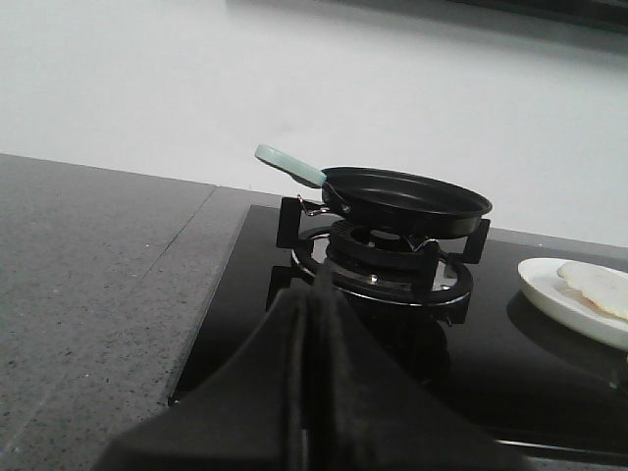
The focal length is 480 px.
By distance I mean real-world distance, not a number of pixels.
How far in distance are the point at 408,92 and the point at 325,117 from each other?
0.416ft

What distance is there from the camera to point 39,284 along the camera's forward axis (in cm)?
35.8

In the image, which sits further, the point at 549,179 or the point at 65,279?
the point at 549,179

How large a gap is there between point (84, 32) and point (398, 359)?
612 mm

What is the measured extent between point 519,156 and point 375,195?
13.17 inches

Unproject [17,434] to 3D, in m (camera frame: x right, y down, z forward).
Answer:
(-0.135, 0.100, 0.219)

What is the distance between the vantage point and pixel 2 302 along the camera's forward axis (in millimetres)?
325

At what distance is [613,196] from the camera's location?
760 millimetres

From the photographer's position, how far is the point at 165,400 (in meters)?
0.257

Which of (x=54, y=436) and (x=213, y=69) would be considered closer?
(x=54, y=436)

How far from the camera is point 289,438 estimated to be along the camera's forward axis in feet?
0.210

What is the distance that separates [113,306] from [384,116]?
49.4cm

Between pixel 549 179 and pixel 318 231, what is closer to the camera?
pixel 318 231

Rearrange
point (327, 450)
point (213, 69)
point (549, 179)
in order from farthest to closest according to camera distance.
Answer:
point (549, 179), point (213, 69), point (327, 450)

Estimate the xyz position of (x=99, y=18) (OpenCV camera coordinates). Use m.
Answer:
(-0.293, -0.266, 0.661)

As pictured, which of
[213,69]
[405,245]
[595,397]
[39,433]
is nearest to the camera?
[39,433]

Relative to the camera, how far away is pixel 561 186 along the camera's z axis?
0.754m

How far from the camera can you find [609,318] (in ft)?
1.446

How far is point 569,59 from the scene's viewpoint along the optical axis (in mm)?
698

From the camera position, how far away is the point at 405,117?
2.350 ft

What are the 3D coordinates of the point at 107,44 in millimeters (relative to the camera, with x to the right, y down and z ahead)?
(-287, -234, 672)

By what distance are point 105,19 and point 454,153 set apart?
1.749 ft

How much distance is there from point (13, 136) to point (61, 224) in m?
0.316
